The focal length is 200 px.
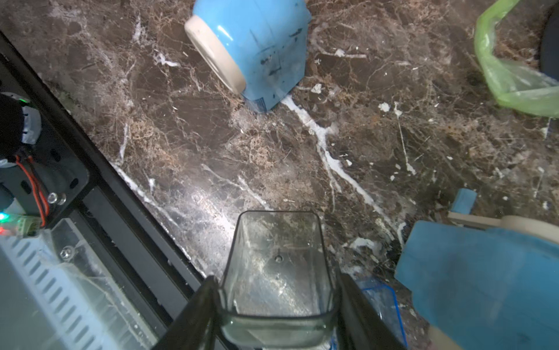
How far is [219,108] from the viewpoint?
19.3 cm

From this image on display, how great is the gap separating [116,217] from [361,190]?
23.3 centimetres

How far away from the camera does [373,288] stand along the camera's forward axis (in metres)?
0.16

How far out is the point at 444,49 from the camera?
179 mm

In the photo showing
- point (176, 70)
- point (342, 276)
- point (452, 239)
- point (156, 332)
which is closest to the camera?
point (342, 276)

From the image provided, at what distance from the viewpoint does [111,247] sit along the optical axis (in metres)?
0.19

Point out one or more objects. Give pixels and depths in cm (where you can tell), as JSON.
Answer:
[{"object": "clear tray", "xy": [277, 263]}, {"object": "desk", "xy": [212, 145], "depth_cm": 19.0}]

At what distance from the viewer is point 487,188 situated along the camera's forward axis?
0.16 metres

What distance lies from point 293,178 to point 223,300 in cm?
11.6

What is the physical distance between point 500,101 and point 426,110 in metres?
0.05

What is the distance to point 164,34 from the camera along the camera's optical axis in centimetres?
20.7

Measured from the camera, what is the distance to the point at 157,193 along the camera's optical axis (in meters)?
0.19

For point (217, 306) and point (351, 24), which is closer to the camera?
point (217, 306)

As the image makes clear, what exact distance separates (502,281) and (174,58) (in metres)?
0.29

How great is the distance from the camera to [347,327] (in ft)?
0.25

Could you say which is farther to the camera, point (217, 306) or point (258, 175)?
point (258, 175)

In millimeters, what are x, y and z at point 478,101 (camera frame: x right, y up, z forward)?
(176, 59, 172)

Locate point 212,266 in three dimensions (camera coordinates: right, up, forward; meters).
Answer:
(-0.060, -0.078, 0.178)
